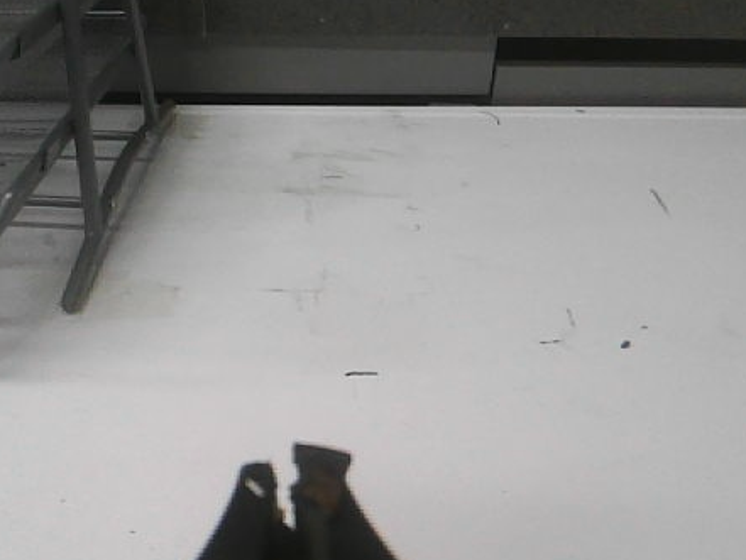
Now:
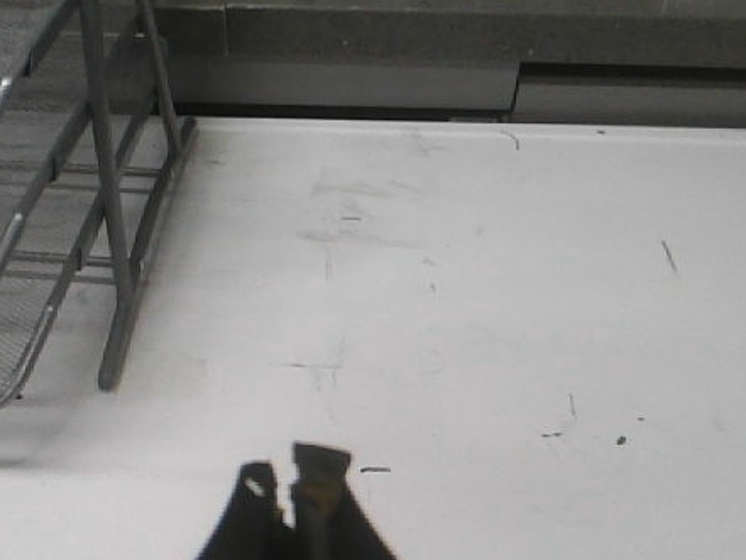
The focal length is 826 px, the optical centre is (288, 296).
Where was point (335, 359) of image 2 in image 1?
[317, 285]
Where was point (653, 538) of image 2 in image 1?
[669, 426]
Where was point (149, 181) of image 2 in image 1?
[123, 142]
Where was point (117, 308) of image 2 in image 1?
[85, 238]
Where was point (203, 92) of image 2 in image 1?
[183, 82]
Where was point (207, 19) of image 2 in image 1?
out of view
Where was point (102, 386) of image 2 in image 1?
[65, 308]
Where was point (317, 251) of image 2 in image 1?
[297, 201]
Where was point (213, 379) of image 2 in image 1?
[186, 303]
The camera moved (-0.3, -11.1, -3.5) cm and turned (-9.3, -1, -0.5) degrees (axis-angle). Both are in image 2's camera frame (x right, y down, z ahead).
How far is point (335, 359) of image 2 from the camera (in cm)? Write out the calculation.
In image 1: (317, 285)
Lens distortion: small
Without the rotation = (317, 285) rotated by (9.3, 1, 0.5) degrees = (333, 150)
Shift in y = 150 − 359 = -209 px
Pixels from centre = 150 − 296 = -146 px
Depth = (focal length × move down − pixels from centre × move ahead) / shift = (826 × (-11.1) − (-146) × (-3.5)) / (-209) = (-9168.6 − 511) / (-209) = -9679.6 / (-209) = 46.3 cm
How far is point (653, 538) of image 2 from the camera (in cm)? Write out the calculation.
In image 1: (669, 426)
Lens distortion: small
Without the rotation = (669, 426) rotated by (9.3, 1, 0.5) degrees = (681, 295)
Shift in y = 295 − 538 = -243 px
Pixels from centre = 295 − 296 = -1 px
Depth = (focal length × move down − pixels from centre × move ahead) / shift = (826 × (-11.1) − (-1) × (-3.5)) / (-243) = (-9168.6 − 3.5) / (-243) = -9172.1 / (-243) = 37.7 cm
